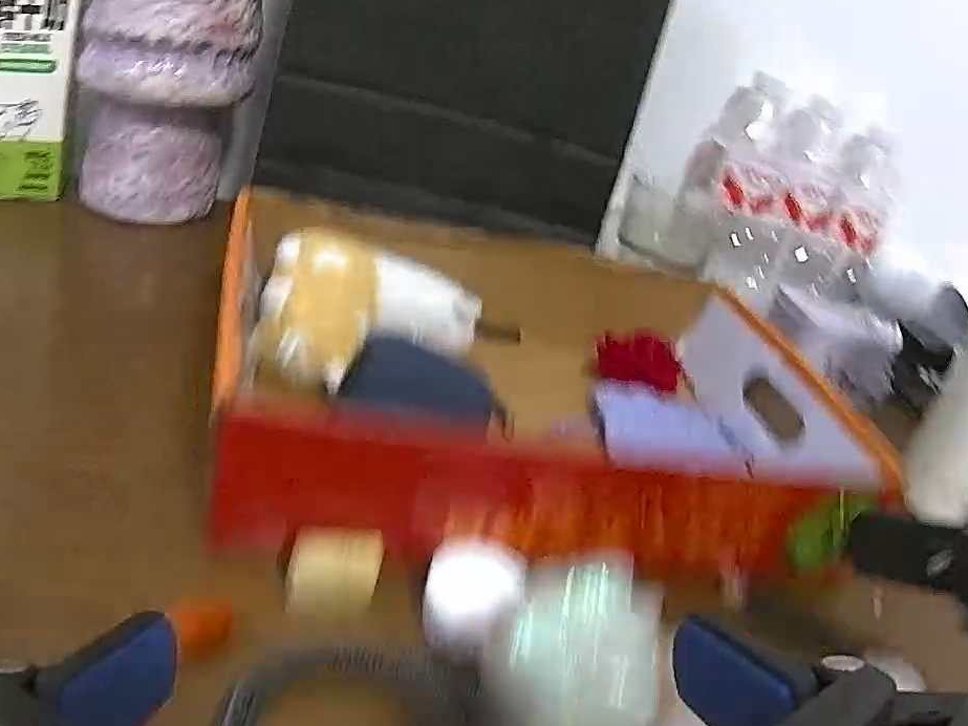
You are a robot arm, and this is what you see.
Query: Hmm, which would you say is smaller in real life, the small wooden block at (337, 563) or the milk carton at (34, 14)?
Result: small wooden block
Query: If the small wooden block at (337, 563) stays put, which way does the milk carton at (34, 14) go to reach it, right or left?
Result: right
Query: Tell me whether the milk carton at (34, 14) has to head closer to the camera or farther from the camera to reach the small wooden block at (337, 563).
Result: closer
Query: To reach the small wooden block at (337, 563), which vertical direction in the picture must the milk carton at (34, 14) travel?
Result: down
